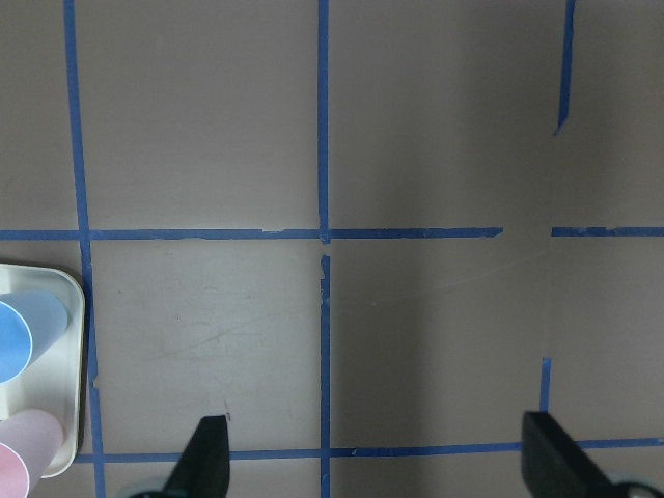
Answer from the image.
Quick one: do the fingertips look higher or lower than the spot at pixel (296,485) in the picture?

In the picture, the fingertips appear higher than the spot at pixel (296,485).

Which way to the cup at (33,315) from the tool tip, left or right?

Hmm, left.

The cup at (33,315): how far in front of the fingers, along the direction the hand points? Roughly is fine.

26 centimeters forward.

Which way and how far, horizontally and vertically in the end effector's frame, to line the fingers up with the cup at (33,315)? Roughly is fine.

The gripper should go 28 centimeters left and 3 centimeters down.

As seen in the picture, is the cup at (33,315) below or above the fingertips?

The cup at (33,315) appears above the fingertips in the picture.

